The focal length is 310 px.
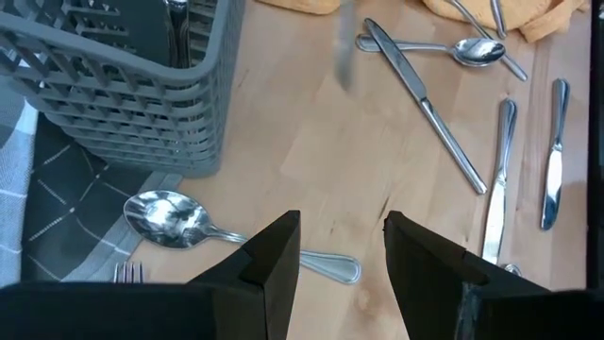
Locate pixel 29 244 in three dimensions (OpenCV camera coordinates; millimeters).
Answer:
(-162, 42, 178)

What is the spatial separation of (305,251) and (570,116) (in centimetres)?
38.6

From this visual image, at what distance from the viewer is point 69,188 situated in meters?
0.197

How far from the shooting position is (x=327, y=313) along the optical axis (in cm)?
23.4

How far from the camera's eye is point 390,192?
28.1 cm

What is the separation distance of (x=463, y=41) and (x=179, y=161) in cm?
35.0

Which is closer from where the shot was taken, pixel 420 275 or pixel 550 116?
pixel 420 275

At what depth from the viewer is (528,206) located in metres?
0.317

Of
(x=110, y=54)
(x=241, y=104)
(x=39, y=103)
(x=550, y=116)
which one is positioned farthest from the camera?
(x=550, y=116)

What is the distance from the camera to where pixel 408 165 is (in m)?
0.296

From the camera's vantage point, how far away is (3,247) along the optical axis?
0.168m

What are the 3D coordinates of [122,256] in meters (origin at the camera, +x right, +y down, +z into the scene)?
(-0.126, 0.058, 0.209)

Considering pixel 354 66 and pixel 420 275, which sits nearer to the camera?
pixel 420 275

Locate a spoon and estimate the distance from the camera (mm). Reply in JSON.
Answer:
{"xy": [180, 219], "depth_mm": 217}

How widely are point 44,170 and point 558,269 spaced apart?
17.13 inches

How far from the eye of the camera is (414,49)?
0.349 metres

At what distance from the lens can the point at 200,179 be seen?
0.792 ft

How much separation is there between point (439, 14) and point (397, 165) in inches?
8.71
